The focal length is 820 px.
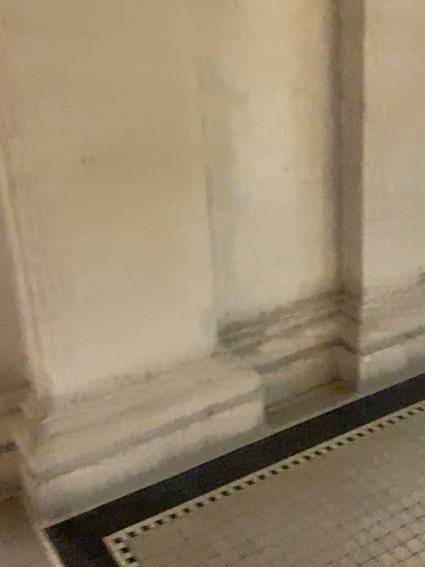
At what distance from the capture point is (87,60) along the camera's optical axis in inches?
76.7

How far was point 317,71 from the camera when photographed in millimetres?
2417

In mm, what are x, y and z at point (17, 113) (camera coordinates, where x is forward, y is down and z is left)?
(1920, -403, 463)

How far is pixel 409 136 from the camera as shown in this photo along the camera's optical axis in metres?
2.58

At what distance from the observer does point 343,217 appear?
2638 mm

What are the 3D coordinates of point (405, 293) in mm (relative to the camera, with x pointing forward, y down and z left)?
(2763, 35, -653)

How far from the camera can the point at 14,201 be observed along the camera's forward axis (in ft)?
6.59

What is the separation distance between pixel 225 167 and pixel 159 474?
0.91m

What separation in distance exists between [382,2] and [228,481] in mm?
1456

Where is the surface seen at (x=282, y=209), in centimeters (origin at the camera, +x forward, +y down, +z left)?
(255, -23, -22)

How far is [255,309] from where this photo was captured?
103 inches

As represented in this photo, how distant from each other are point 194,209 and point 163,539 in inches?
34.7

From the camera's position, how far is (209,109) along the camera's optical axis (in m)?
2.29

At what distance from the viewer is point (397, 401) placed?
8.66 feet

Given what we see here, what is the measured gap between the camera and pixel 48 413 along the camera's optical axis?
2.22 metres
